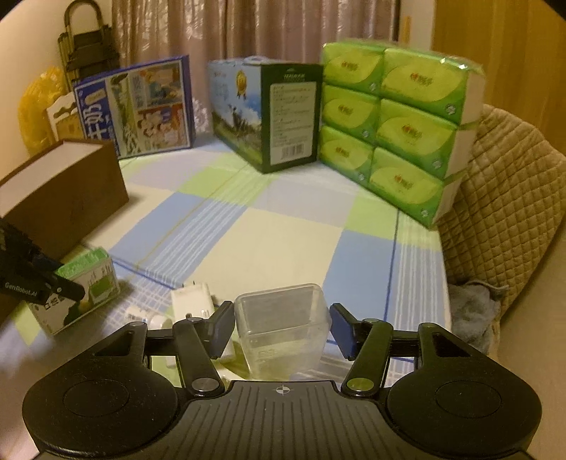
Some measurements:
A string stretched from the green milk carton located at (269,109) to the blue milk carton located at (138,109) would measure thirteen inches.
In the comparison between the point at (164,114) and the green milk carton located at (269,109), the closer to the camera is the green milk carton located at (269,109).
The camera is separated from the blue milk carton located at (138,109) by nineteen inches.
The range from the camera to the point at (494,254) is nineteen inches.
By my estimate, the point at (338,312) is five inches from the camera.
From the camera's viewpoint, the farther of the point at (189,295) and the point at (211,90) is the point at (211,90).
The photo places the point at (225,107) at a depth of twenty inches.
